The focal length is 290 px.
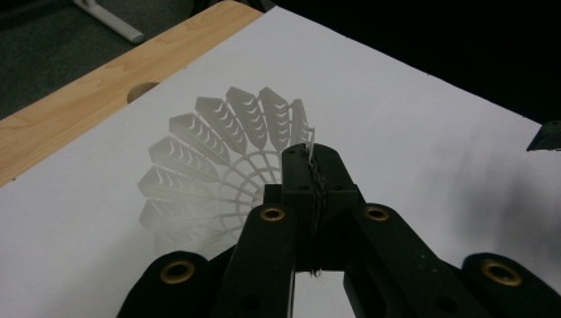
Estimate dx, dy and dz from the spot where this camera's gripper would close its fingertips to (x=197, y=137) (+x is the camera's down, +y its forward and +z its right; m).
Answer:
(-0.019, 0.049, -0.057)

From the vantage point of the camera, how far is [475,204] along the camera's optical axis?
0.281 metres

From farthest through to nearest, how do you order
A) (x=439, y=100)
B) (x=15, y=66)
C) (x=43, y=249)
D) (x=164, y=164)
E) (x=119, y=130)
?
(x=15, y=66) → (x=439, y=100) → (x=119, y=130) → (x=43, y=249) → (x=164, y=164)

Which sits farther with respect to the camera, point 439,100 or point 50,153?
point 439,100

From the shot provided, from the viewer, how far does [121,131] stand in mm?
283

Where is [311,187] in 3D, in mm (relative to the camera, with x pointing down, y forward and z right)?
(8, 84, 9)

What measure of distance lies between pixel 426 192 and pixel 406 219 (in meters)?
0.041

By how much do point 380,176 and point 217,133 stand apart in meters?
0.186

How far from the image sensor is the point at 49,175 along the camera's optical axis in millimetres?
247

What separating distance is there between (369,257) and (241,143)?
0.385 ft

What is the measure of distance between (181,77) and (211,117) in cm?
20.4

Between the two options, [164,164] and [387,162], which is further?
[387,162]

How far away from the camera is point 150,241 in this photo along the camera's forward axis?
8.88 inches

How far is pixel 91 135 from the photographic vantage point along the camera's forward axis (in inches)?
10.89

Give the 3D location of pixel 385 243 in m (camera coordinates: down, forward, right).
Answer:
(0.018, 0.062, 0.023)

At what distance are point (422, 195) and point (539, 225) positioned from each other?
0.374 feet

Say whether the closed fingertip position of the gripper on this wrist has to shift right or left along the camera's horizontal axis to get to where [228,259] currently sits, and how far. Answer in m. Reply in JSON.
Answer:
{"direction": "left", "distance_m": 0.023}

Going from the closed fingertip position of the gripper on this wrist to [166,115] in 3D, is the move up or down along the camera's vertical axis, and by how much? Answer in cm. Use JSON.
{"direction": "up", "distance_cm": 5.2}

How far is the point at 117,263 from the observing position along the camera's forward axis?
21.3 cm

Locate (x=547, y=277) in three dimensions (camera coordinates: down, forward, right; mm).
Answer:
(102, 246, 231)

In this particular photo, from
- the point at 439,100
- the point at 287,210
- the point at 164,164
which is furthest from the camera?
the point at 439,100

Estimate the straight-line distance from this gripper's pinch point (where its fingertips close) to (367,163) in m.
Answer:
0.199

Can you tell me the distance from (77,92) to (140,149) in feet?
0.458

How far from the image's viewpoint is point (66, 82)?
1.179 meters

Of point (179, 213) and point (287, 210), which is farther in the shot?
point (179, 213)

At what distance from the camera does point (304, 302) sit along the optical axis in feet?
0.696

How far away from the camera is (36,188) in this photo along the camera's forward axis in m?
0.239
